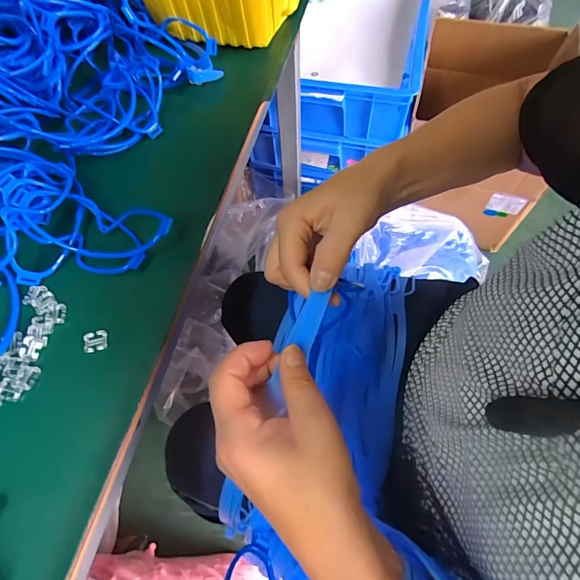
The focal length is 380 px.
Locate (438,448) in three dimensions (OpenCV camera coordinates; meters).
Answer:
(0.123, 0.131, 0.328)

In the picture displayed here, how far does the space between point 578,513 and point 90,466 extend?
31.5 centimetres

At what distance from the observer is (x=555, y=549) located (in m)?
0.222

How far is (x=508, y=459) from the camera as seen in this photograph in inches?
10.40

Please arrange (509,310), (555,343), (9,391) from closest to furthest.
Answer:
(555,343)
(509,310)
(9,391)

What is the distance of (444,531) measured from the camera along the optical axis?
0.333 m

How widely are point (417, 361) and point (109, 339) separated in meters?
0.304

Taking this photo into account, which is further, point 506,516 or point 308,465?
point 506,516

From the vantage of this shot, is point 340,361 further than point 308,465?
Yes

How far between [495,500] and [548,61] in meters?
1.279

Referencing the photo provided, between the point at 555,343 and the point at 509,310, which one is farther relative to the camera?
the point at 509,310

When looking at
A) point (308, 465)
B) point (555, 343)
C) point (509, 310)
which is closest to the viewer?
point (308, 465)

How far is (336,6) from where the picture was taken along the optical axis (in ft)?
3.224

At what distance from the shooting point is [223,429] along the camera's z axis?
20.7 cm

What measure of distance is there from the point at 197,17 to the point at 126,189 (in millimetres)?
269

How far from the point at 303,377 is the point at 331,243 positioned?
0.085m

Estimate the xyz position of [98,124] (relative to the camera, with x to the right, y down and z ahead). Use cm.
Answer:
(-23.2, -20.1, 44.0)

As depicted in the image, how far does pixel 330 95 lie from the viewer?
767mm

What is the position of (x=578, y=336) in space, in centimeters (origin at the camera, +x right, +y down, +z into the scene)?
(17.0, 2.6, 22.9)

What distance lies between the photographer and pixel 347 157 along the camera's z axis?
90.2 centimetres

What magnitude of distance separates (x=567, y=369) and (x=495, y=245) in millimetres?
1043

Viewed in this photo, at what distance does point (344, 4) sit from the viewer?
0.979 metres

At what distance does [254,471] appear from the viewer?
198 millimetres
